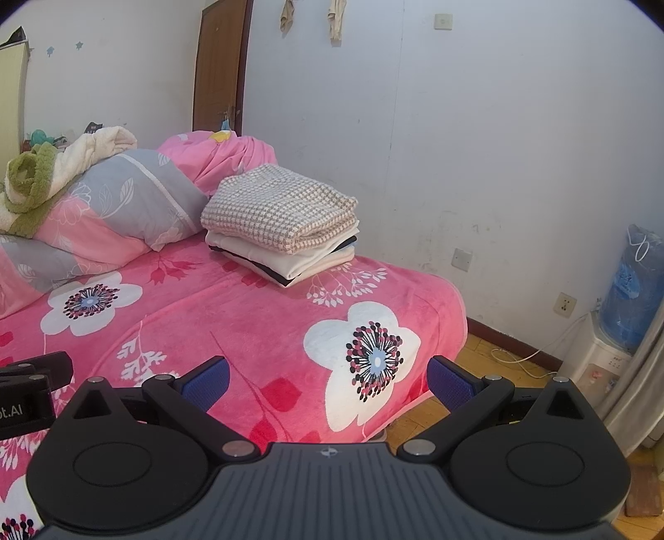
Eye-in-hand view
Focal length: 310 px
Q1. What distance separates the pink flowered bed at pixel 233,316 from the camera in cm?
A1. 51.3 cm

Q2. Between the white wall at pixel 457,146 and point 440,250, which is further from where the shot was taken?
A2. point 440,250

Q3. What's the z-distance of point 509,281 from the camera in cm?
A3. 117.1 cm

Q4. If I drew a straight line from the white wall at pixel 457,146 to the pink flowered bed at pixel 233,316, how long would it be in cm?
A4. 112.6 cm

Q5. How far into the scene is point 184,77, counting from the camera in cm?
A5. 208.4 cm

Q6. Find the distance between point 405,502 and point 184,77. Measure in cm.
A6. 306.6 cm

